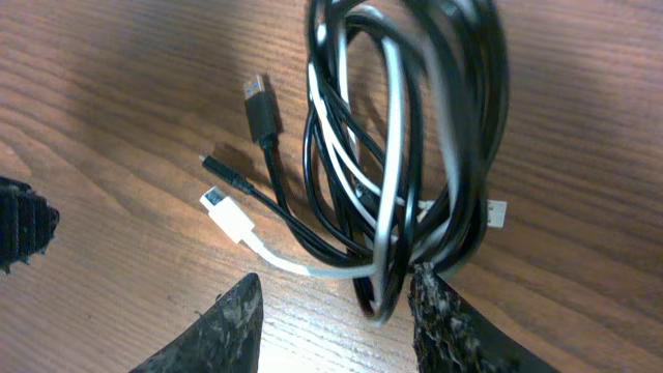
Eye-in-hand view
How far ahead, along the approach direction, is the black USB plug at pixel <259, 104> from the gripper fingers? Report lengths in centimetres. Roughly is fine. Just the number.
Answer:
12
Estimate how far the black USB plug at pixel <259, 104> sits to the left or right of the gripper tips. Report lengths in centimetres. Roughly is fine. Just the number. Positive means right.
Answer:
-4
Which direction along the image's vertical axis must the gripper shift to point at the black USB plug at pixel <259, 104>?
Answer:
up
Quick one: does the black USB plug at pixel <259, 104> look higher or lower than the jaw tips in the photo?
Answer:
higher
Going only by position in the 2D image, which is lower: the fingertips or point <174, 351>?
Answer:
point <174, 351>
